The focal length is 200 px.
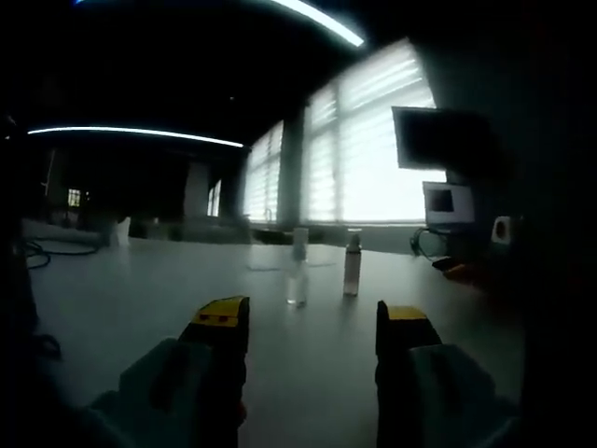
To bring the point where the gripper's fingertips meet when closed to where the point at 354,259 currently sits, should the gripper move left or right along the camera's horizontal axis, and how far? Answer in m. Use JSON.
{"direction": "right", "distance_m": 0.094}

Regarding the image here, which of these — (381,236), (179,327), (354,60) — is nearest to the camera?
(179,327)

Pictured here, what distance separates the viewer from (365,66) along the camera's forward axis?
1660 mm

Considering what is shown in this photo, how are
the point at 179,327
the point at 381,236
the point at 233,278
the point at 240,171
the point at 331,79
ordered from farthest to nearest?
1. the point at 240,171
2. the point at 331,79
3. the point at 381,236
4. the point at 233,278
5. the point at 179,327

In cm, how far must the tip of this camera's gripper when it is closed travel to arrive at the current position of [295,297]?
18.7

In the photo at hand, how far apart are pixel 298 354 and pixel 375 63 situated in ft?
7.696

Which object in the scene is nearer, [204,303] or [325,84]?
[204,303]

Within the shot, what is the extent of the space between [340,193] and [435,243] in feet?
3.649

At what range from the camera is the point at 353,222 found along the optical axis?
5.760ft

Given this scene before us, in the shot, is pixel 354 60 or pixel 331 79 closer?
pixel 354 60

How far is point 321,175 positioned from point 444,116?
1.517 meters

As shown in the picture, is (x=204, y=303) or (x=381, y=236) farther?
(x=381, y=236)

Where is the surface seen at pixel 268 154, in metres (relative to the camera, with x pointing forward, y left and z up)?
(3.393, 0.641, 1.102)

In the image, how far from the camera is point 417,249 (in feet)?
2.803

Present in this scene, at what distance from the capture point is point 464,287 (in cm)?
31.5

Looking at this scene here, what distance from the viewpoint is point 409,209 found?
1.309m

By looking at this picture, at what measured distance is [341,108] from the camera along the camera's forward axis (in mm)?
1971

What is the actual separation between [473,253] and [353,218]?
114.0 cm

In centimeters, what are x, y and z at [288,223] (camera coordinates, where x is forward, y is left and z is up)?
(265.3, 20.6, -9.5)

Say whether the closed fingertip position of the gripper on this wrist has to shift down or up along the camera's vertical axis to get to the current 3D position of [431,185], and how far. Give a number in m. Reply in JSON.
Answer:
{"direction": "up", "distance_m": 0.210}

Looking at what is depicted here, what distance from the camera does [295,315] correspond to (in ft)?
0.834

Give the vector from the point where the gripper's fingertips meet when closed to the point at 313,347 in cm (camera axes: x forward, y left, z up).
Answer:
(4.7, -1.2, -8.3)

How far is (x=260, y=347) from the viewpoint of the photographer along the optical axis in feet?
0.538

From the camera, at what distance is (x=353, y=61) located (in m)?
1.808

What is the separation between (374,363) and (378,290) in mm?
249

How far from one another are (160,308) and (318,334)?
214 mm

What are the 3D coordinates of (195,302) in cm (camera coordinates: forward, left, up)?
(25.0, 16.6, -13.2)
